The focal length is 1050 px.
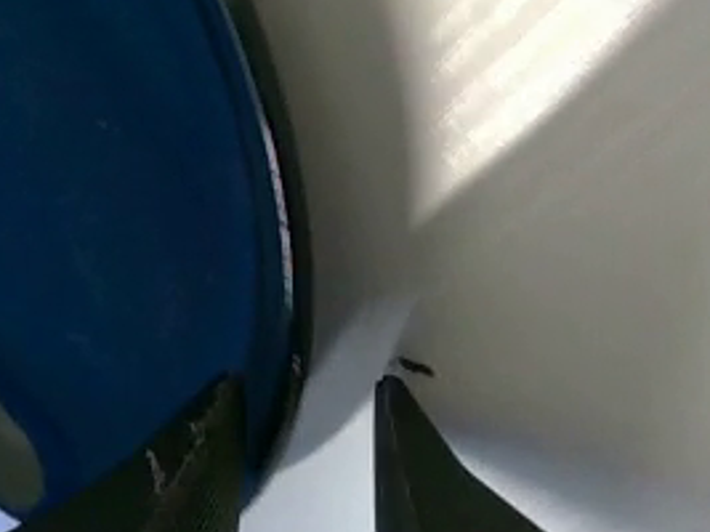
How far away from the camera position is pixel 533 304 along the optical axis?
0.428 ft

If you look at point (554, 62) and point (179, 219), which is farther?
point (179, 219)

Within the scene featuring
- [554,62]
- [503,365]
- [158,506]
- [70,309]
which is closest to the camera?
[158,506]

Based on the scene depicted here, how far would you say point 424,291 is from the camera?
14.0cm

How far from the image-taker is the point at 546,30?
4.54 inches

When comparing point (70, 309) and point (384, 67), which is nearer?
point (384, 67)

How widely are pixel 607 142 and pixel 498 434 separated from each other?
0.05 m

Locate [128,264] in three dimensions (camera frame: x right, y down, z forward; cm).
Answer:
(-3.5, 0.0, 16.2)

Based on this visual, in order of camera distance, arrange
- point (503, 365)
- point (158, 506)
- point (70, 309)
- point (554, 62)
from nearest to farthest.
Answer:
point (158, 506)
point (554, 62)
point (503, 365)
point (70, 309)

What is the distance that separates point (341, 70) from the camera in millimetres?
134

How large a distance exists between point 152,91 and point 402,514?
74 millimetres

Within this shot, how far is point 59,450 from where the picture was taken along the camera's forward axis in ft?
0.62

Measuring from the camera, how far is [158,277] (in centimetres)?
15.8

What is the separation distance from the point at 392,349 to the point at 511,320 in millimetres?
21

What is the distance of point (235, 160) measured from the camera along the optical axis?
0.14 meters

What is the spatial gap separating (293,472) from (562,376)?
0.191 feet

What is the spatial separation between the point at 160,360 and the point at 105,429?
0.080 feet

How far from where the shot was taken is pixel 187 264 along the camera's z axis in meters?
0.15

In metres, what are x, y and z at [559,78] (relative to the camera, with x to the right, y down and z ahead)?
(0.023, -0.021, 0.117)

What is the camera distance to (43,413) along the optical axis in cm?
19.0

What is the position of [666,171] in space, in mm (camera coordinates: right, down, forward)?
(34, -10, 113)

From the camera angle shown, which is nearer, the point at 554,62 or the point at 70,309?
the point at 554,62

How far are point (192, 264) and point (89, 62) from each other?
3.3 cm
